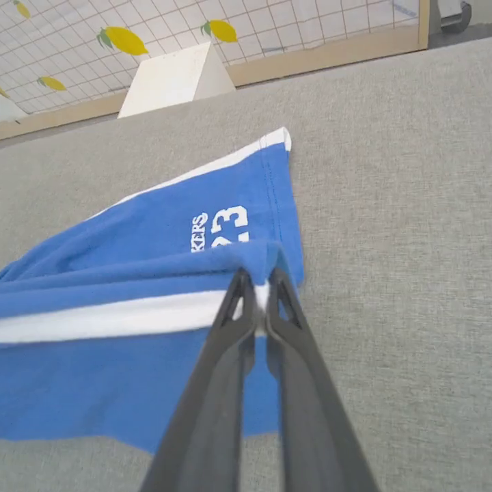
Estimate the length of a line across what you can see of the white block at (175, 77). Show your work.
Real size: about 25.2 cm
Edges: (128, 89), (223, 66)
Size in pixels = sqrt((223 - 128)^2 + (89 - 66)^2) = 98 px
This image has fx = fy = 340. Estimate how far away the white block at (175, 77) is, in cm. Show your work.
Depth = focal length * real size / size in pixels = 340 * 25.2 / 98 = 87.4 cm
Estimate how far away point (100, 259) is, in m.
0.284
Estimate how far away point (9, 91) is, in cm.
108.3
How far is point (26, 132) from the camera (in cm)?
128.7
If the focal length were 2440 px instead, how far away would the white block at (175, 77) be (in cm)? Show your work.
Depth = focal length * real size / size in pixels = 2440 * 25.2 / 98 = 627.4 cm
